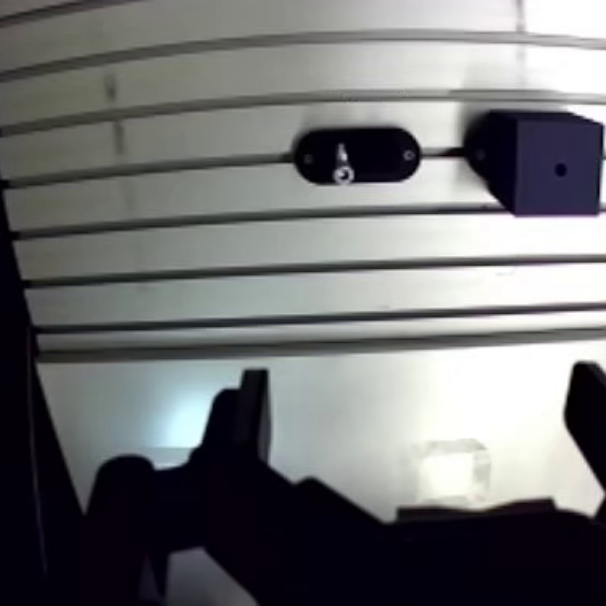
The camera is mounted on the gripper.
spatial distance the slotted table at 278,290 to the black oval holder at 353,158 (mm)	141
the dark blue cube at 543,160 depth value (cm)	43.6
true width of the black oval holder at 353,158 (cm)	4.6
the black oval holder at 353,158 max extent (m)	0.105
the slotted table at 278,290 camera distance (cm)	55.9
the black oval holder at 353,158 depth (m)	0.490
